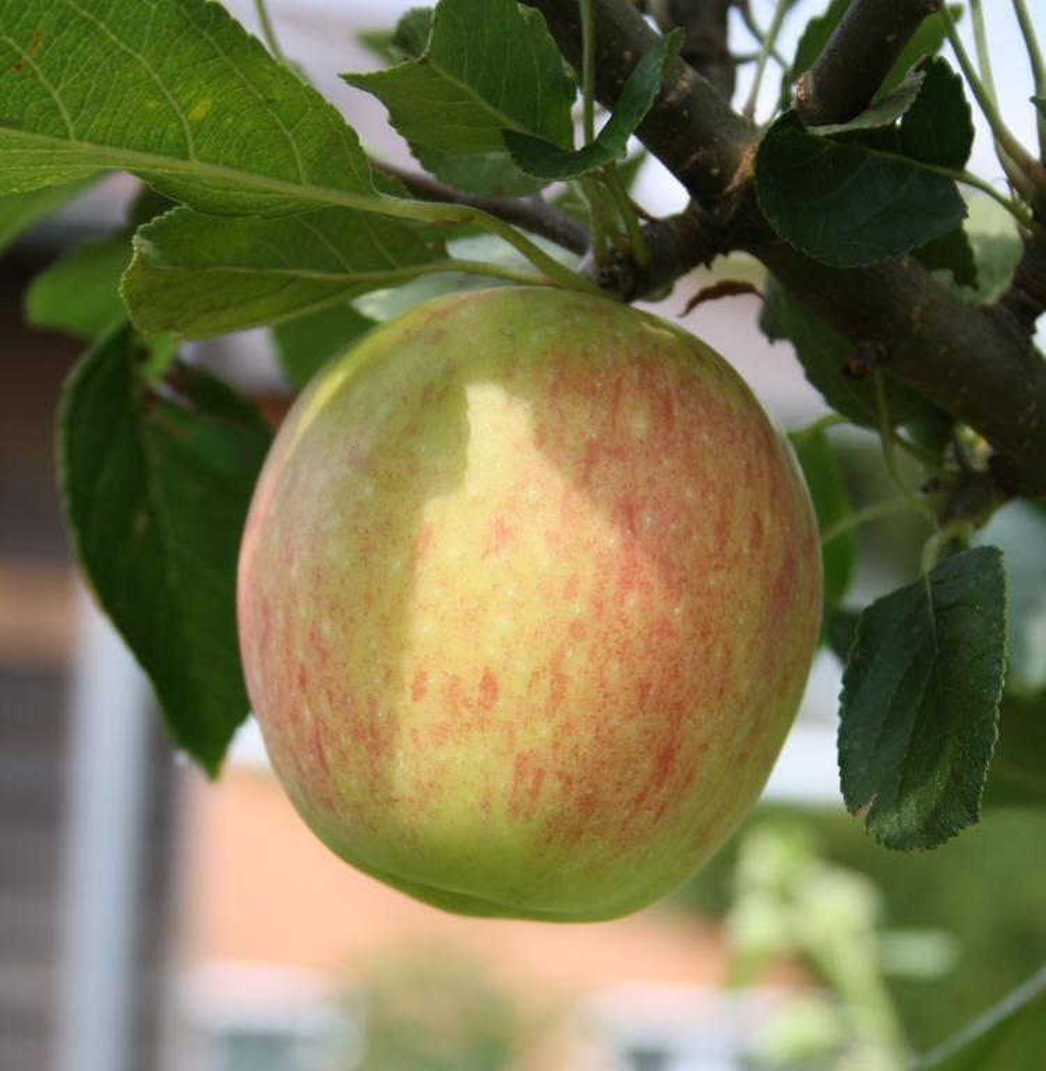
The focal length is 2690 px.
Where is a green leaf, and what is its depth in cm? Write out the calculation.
Pixel: (163, 527)
Edges: (126, 327), (209, 770)
Apparent size = sqrt((209 - 126)**2 + (770 - 327)**2) = 451 px
Actual size ~ 6.9 cm
Depth = focal length * actual size / apparent size = 2690 * 6.9 / 451 = 41.2 cm
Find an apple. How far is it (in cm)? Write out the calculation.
Pixel: (527, 605)
Edges: (516, 912), (539, 293)
Apparent size = sqrt((539 - 516)**2 + (912 - 293)**2) = 619 px
Actual size ~ 7.3 cm
Depth = focal length * actual size / apparent size = 2690 * 7.3 / 619 = 31.7 cm
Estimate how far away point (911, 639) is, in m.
0.329
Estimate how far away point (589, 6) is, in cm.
30.4
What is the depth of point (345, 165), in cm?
30.7
